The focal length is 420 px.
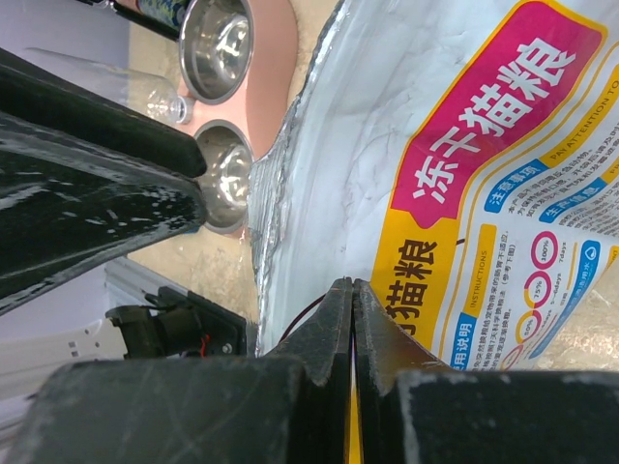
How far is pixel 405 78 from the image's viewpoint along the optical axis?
0.125 meters

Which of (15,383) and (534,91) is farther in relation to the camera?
(15,383)

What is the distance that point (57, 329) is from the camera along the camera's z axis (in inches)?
31.97

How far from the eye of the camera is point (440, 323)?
172mm

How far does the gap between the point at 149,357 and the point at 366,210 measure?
491 millimetres

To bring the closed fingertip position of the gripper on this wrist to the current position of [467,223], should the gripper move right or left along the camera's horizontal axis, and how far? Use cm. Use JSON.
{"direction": "right", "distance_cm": 4.9}

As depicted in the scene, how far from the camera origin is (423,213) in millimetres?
157

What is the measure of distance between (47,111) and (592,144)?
0.587 feet

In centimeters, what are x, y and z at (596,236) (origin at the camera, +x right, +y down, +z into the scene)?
(14.2, 0.2, 19.3)

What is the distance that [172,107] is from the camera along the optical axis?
527mm

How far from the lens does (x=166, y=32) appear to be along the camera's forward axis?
0.597 m

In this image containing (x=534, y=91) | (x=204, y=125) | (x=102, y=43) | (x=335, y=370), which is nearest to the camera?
(x=335, y=370)

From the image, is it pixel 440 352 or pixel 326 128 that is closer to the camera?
pixel 326 128

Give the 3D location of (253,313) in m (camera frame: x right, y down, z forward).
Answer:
(-0.073, 0.110, 0.576)

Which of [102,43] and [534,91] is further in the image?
[102,43]

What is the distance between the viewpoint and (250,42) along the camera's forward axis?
459 mm

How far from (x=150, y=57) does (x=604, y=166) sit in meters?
0.684

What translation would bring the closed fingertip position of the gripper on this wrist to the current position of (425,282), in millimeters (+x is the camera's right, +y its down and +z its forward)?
(32, -8, 19)

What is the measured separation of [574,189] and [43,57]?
18.71 inches

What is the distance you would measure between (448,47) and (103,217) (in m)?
0.105

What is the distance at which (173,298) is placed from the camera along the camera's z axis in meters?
0.686

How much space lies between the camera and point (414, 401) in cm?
3.1

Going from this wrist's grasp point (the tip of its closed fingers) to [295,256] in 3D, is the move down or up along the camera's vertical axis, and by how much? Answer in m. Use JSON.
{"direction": "up", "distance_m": 0.020}

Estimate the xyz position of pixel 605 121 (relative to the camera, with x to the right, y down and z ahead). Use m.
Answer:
(0.108, -0.041, 0.142)

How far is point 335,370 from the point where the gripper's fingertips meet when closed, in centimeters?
7.6

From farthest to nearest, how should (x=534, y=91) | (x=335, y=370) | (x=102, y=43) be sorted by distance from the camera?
(x=102, y=43)
(x=534, y=91)
(x=335, y=370)

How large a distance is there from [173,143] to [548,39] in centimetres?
11.6
